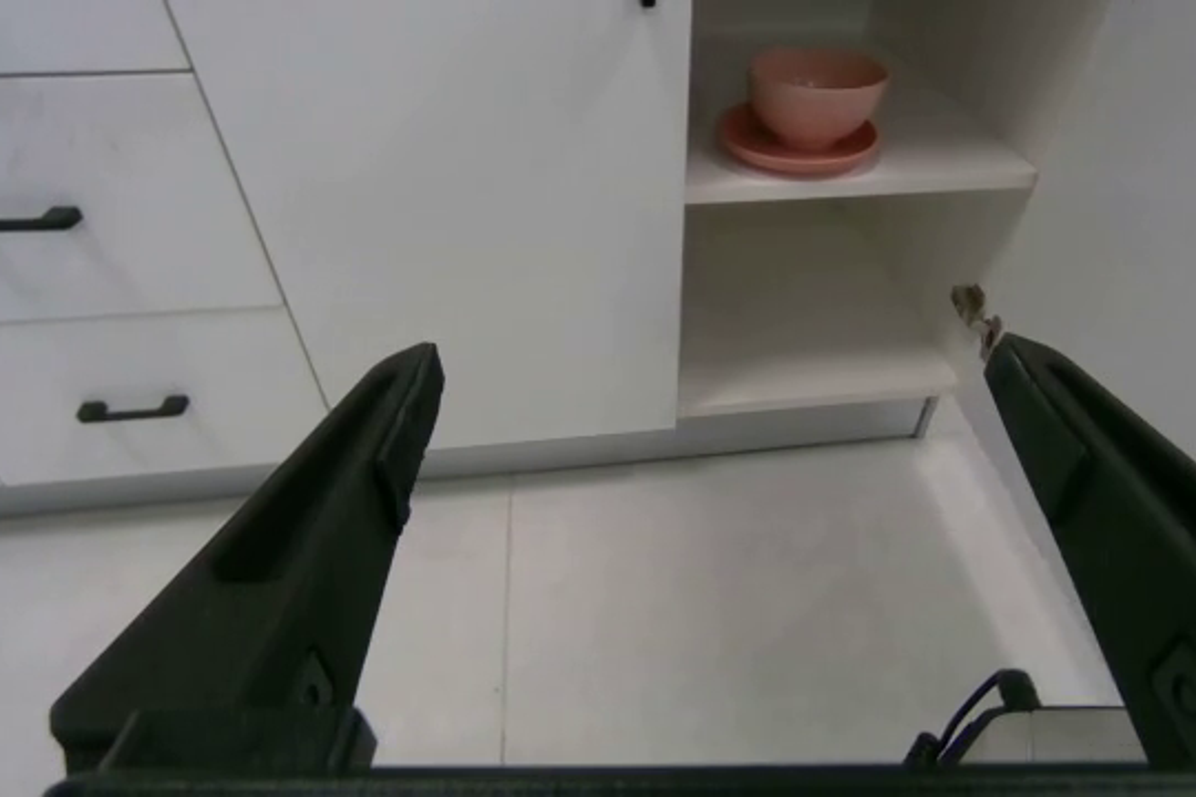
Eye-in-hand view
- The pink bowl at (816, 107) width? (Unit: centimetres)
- The pink bowl at (816, 107) is roughly 12.5cm across.
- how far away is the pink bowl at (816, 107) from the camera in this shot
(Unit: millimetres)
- The pink bowl at (816, 107) is at a depth of 693mm.
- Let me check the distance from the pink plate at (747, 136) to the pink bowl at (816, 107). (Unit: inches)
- The distance separating the pink plate at (747, 136) and the pink bowl at (816, 107) is roughly 2.9in.
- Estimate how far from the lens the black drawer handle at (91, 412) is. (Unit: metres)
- In camera coordinates, the black drawer handle at (91, 412) has a depth of 0.727m.
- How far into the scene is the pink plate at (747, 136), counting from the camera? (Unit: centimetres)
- The pink plate at (747, 136) has a depth from the camera of 73.3cm.
